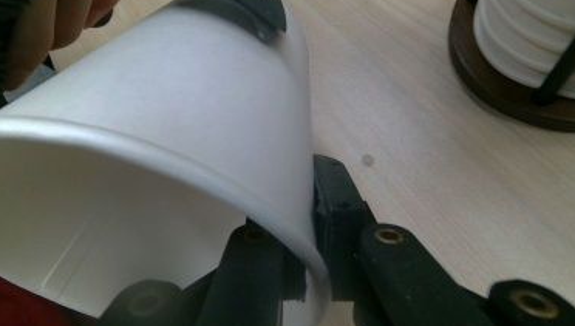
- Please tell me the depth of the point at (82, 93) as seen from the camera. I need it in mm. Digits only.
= 62
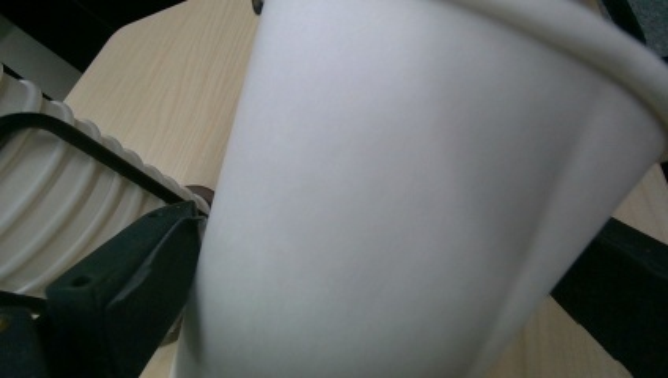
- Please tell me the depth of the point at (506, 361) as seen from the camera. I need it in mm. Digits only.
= 134
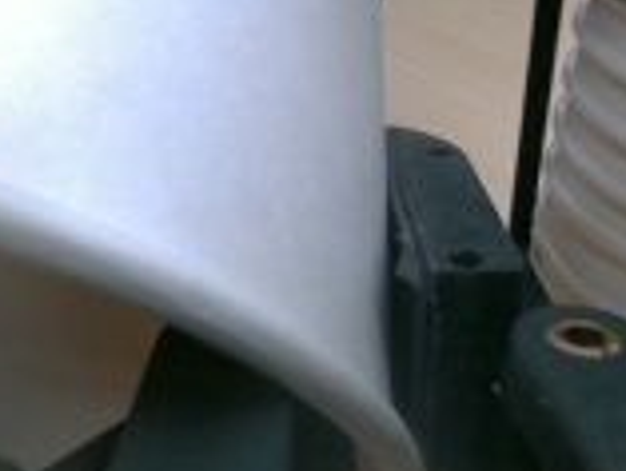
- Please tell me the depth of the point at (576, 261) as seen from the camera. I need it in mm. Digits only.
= 203
